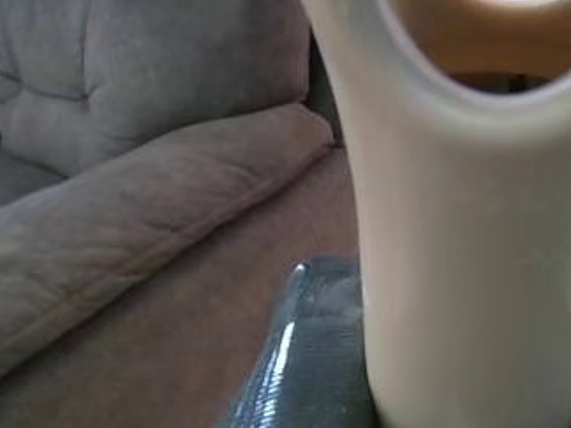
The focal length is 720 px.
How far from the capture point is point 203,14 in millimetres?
869

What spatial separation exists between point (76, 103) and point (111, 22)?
157 millimetres

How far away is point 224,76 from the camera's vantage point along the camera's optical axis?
2.882 ft

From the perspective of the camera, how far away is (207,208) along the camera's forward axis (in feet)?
2.661

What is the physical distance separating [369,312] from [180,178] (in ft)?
2.521

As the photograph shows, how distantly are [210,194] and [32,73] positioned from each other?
51.9cm

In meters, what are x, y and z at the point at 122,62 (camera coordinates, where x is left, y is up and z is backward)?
(0.203, 0.191, -0.966)

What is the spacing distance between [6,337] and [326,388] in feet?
2.191

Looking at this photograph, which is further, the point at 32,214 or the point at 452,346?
the point at 32,214

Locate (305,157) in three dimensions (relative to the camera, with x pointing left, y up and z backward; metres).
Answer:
(-0.026, 0.068, -0.886)

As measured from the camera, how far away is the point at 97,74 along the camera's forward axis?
1019mm

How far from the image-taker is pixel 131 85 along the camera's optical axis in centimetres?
95.5

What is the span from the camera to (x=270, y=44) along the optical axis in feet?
2.859

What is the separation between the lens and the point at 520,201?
63 mm

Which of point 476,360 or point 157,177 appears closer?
point 476,360

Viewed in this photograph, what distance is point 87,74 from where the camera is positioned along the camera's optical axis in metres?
1.043

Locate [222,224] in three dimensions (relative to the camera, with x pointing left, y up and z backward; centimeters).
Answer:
(6.8, -1.2, -83.2)

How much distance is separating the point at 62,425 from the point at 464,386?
736mm

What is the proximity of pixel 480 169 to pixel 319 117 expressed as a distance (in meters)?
0.866

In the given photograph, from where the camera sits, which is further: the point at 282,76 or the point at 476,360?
the point at 282,76

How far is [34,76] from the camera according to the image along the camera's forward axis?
1185mm
